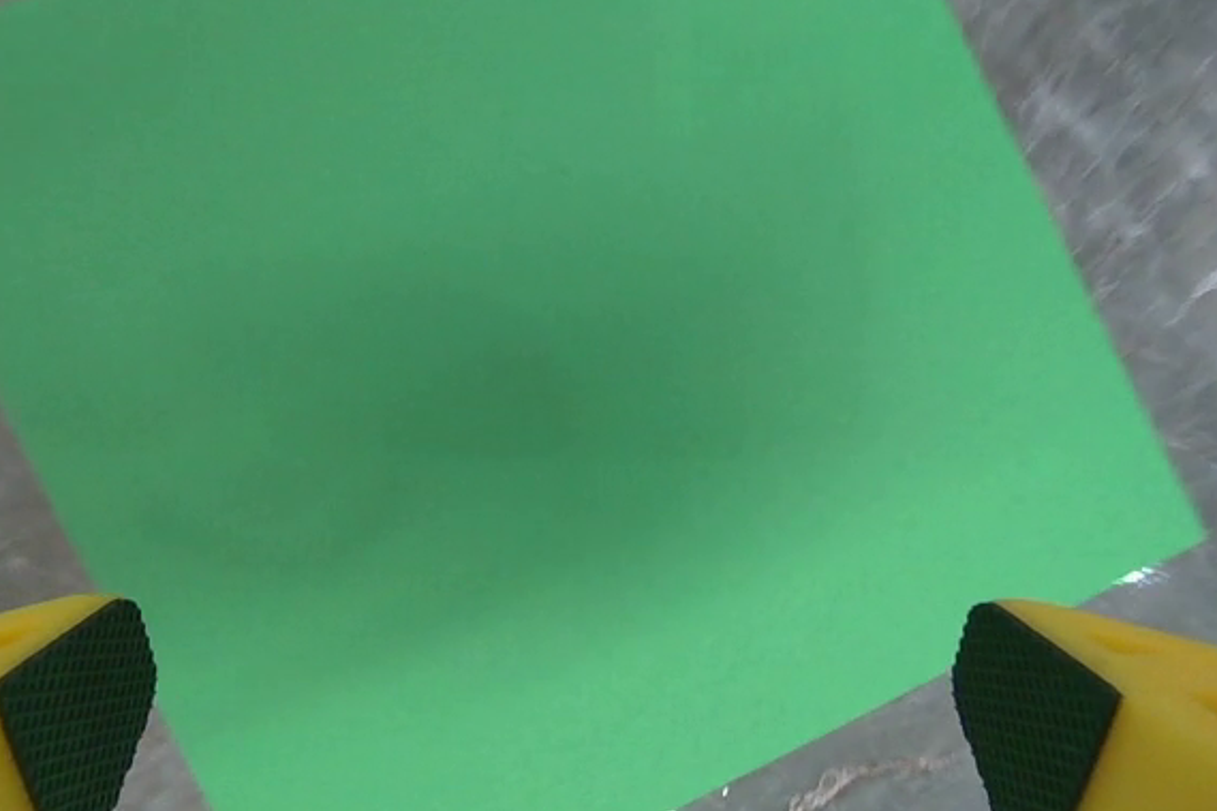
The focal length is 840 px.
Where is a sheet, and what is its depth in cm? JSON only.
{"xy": [510, 324], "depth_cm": 15.5}
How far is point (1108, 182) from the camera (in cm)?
15.6
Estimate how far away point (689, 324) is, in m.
0.156
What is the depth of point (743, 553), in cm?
15.6
